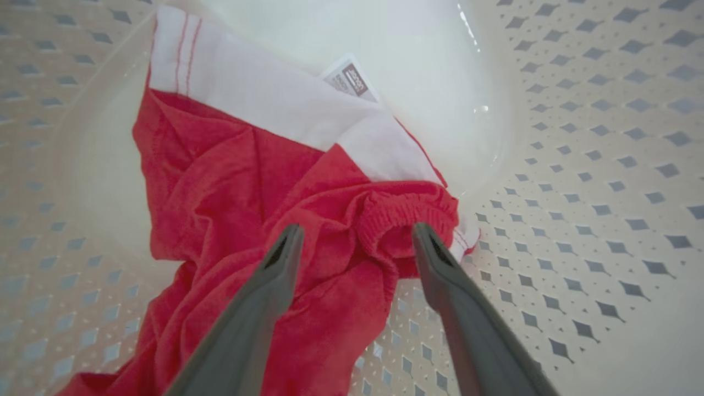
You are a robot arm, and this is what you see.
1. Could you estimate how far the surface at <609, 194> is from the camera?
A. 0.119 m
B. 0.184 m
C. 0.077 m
A. 0.119 m
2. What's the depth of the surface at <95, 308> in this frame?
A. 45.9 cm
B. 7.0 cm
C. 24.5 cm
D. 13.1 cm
D. 13.1 cm
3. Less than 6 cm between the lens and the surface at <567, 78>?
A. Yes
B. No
B. No
